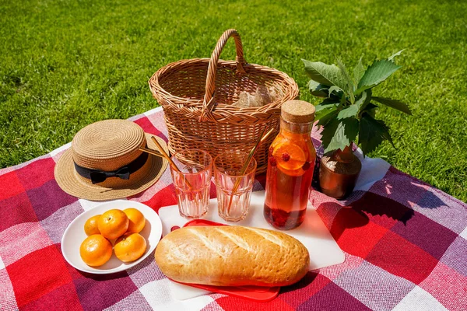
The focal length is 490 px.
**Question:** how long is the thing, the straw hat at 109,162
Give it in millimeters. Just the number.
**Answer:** 271

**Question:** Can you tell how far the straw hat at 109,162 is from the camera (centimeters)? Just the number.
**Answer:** 110.3

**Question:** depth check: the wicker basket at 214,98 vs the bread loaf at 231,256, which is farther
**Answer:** wicker basket

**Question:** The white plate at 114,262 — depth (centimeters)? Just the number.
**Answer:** 96.1

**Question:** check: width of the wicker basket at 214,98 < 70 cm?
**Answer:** Yes

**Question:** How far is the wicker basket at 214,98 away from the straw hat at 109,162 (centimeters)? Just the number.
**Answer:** 28.4

